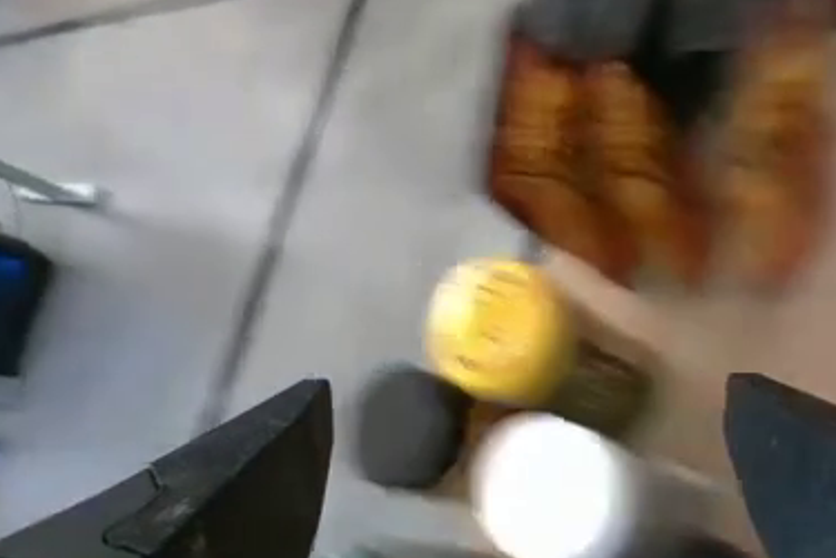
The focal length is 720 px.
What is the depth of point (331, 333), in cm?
179.4
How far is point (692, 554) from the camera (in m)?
0.213
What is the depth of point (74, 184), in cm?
288.0
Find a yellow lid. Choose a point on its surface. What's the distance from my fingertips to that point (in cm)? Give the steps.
Where the fingertips would meet: pixel (528, 407), depth ≈ 11.0 cm
Yellow lid: pixel (498, 320), depth ≈ 24.5 cm
Ahead = object depth − fingertip depth = 24.5 − 11.0 = 13.5 cm
Right of the fingertips ≈ 0.2 cm
Down from the fingertips ≈ -0.6 cm
Straight-line distance = √(ahead² + right² + down²) = √(13.5² + 0.2² + (-0.6)²) = 13.5 cm
